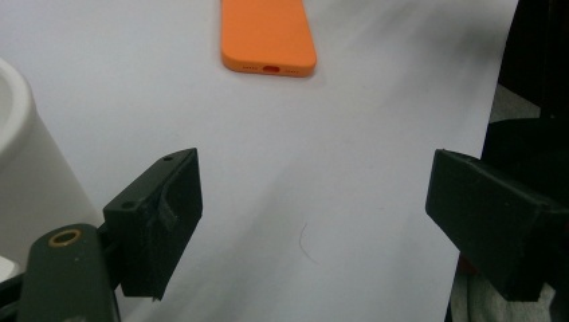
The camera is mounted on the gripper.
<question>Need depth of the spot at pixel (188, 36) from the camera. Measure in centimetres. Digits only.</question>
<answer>23.3</answer>
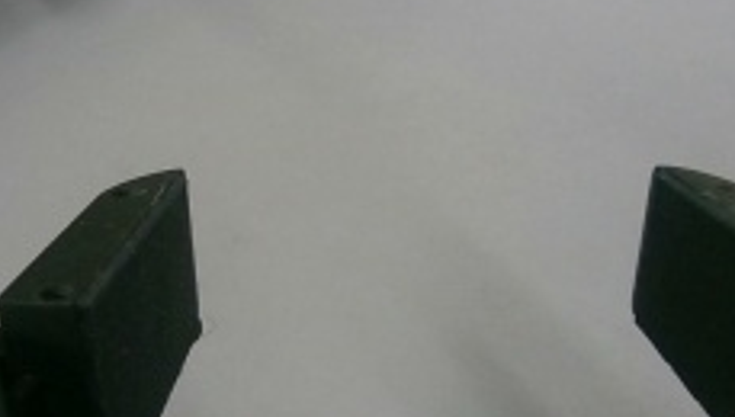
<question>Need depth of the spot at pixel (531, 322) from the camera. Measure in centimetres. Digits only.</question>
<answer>16.5</answer>
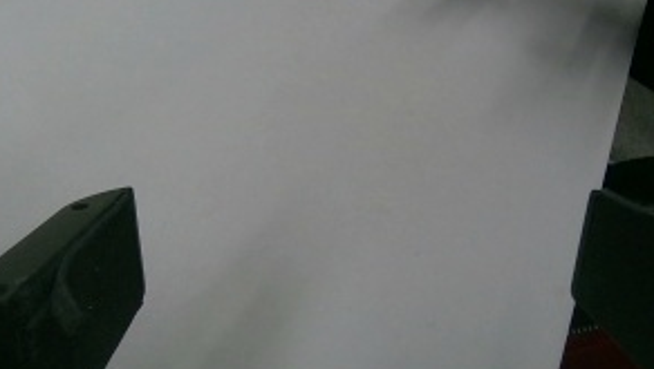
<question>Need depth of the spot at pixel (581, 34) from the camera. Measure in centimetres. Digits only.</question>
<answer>33.9</answer>
